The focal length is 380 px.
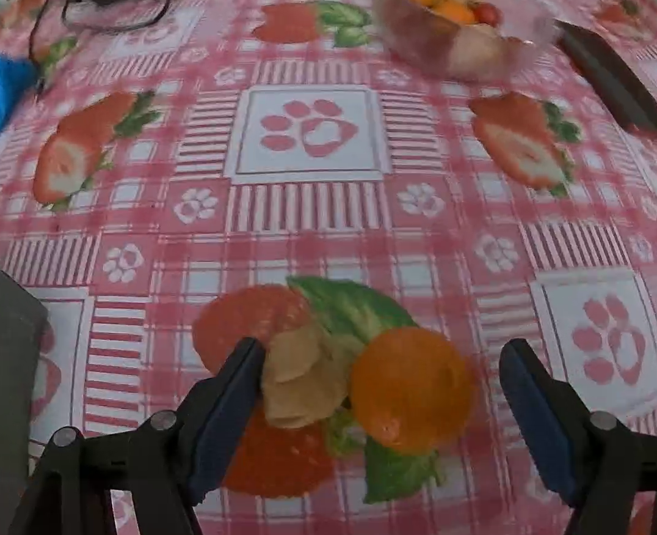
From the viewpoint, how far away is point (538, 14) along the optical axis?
183 mm

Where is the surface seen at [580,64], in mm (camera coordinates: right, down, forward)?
(205, -170, 226)

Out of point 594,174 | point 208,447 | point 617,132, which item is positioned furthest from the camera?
point 617,132

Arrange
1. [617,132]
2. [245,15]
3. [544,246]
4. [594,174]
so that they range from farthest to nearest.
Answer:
[245,15]
[617,132]
[594,174]
[544,246]

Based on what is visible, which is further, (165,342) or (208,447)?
(165,342)

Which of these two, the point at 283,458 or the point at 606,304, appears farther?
the point at 606,304

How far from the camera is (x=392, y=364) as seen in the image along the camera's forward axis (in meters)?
0.096

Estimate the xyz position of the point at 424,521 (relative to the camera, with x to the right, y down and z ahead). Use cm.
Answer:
(2.8, 8.4, 10.0)

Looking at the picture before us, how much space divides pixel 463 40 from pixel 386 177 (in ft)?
0.318

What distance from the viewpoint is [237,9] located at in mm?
238

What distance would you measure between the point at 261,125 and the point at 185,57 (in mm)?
94

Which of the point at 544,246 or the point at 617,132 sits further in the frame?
the point at 617,132

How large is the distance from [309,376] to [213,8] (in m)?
0.288

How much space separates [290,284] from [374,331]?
0.035 metres

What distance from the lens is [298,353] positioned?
4.11 inches

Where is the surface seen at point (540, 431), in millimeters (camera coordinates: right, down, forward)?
(49, 41, 74)

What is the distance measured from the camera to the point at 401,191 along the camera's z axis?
15.9 centimetres

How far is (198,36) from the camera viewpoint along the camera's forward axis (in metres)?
0.218

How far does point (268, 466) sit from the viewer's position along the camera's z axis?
10.9cm

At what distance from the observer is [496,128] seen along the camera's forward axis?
0.182 m

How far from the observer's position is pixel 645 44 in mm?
257

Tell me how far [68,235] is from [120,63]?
5.60 inches

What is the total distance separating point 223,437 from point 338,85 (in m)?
0.182
